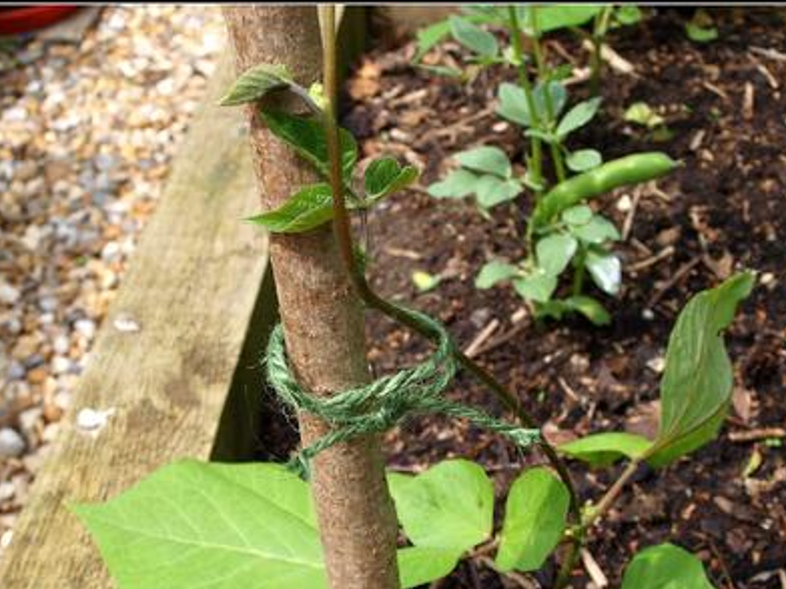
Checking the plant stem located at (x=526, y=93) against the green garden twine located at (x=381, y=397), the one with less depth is the green garden twine.
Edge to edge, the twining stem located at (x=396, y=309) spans 0.004 meters.
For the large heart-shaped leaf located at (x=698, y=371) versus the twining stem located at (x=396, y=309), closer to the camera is the twining stem.
